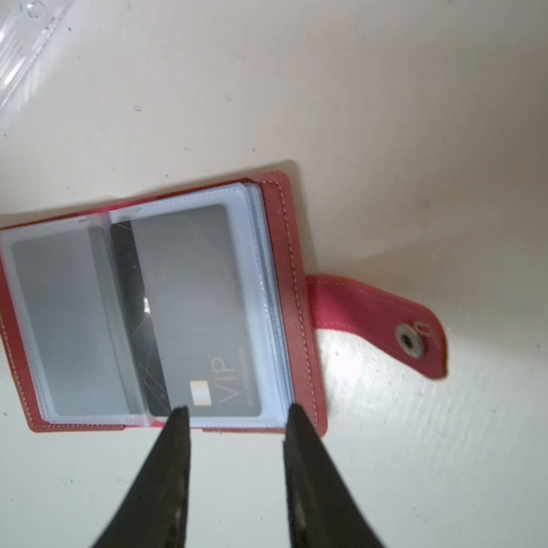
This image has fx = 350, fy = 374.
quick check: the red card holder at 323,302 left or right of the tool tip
right

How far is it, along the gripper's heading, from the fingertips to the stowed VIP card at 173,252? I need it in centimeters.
6.6cm

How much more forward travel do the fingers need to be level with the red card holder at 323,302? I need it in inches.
2.0in

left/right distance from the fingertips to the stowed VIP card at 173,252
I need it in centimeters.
2.5cm left

